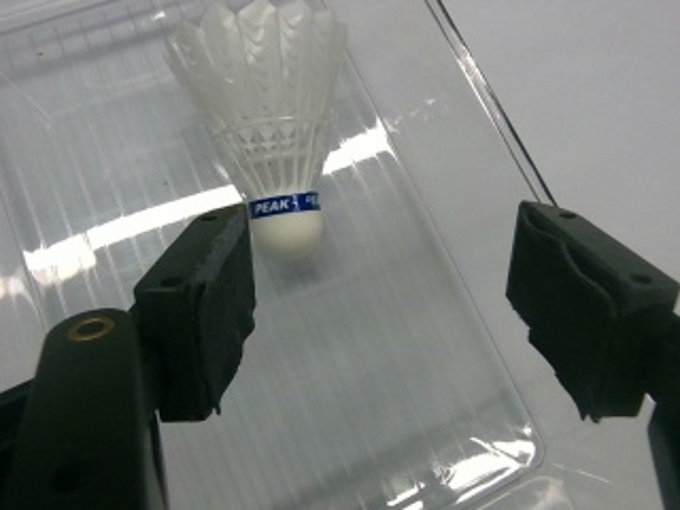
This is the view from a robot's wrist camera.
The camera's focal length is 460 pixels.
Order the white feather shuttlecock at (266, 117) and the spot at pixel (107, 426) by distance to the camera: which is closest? the spot at pixel (107, 426)
